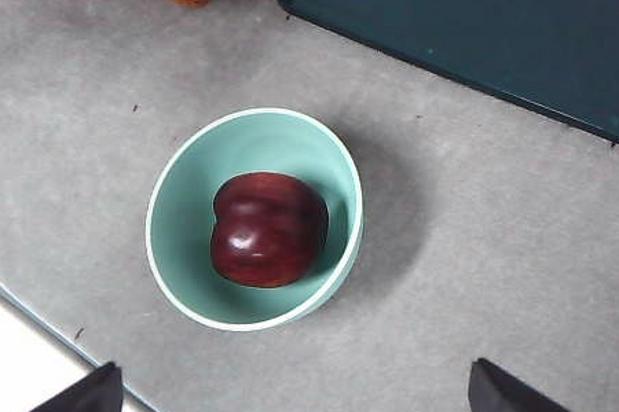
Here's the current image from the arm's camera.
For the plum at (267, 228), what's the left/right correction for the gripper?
Left by 0.015 m
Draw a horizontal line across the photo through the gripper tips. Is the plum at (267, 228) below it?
No
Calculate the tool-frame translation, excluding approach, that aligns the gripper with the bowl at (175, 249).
Left by 0.068 m; down by 0.062 m
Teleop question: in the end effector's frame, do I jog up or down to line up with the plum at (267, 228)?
Down
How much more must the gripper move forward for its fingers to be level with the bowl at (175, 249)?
0.217 m
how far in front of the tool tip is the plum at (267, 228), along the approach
0.188 m
